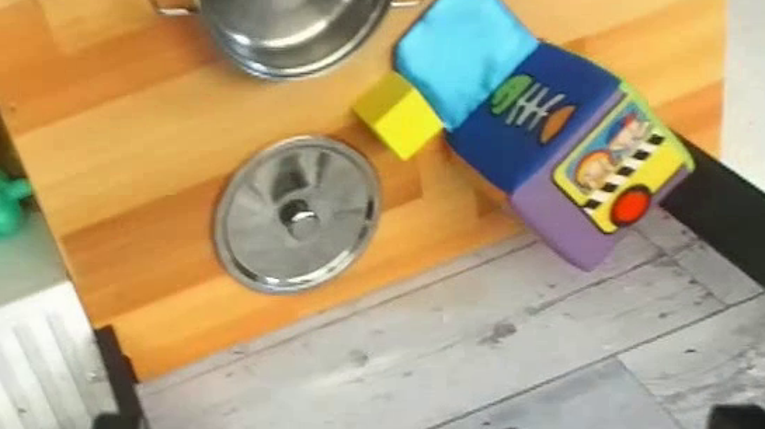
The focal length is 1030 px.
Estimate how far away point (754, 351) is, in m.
0.545
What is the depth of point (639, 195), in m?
0.530
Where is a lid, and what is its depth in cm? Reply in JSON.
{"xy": [301, 198], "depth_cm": 54.9}
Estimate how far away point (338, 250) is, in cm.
57.2
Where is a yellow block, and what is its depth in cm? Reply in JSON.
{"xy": [395, 111], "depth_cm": 51.8}
